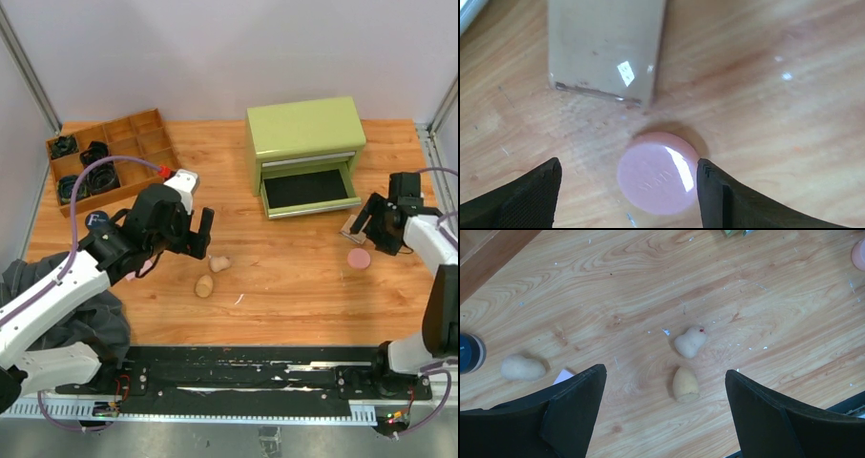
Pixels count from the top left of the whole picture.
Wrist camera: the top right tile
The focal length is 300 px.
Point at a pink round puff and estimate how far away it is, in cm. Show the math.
Pixel: (658, 172)
Edges: (654, 214), (660, 132)
Size in the image = √((660 - 654)² + (214 - 132)²) = 82 px
Real size ≈ 5.5 cm
Depth = focal length · real size / size in the image = 300 · 5.5 / 82 = 20.1 cm
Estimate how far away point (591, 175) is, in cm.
22.2
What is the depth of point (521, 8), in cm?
18.5
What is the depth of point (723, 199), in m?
0.102
